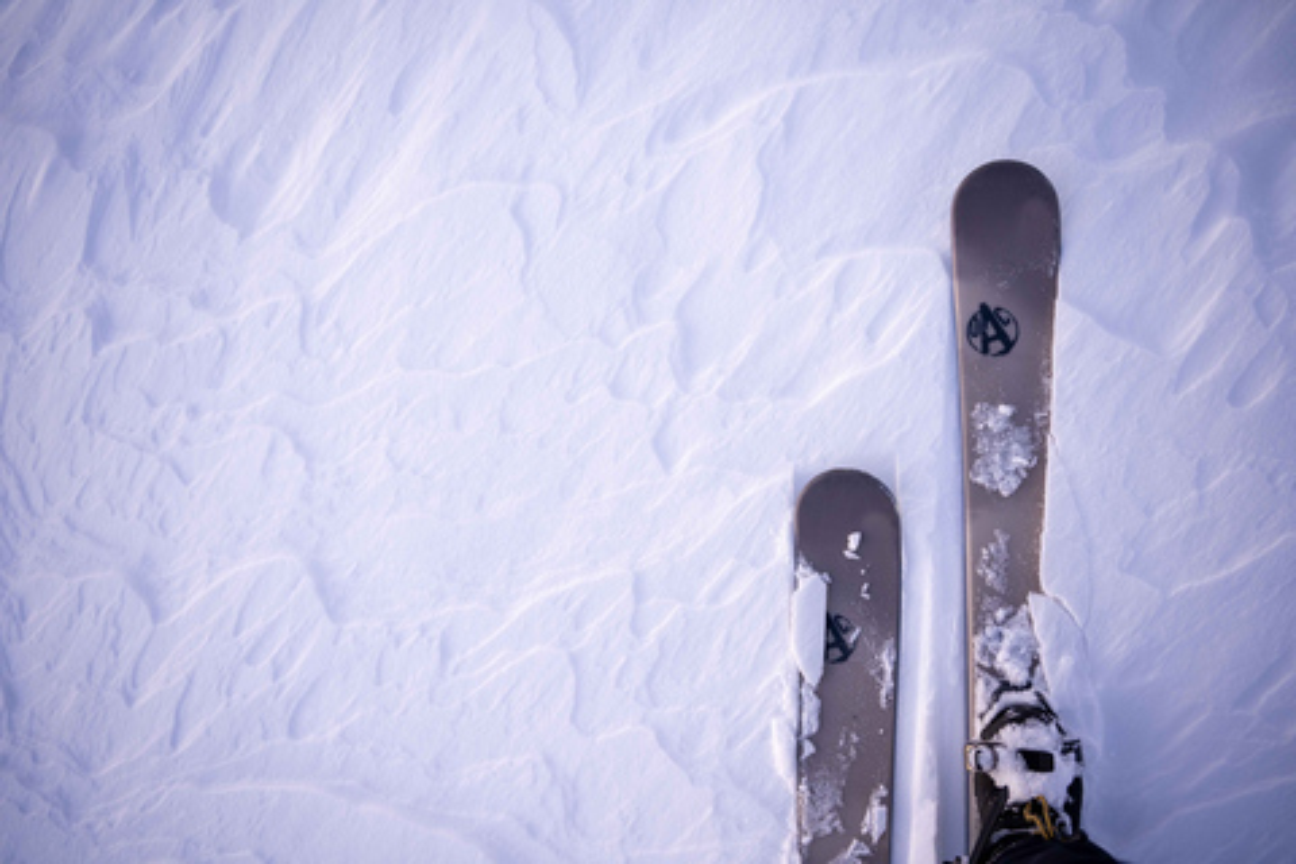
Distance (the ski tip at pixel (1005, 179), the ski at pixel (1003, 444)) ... 305 millimeters
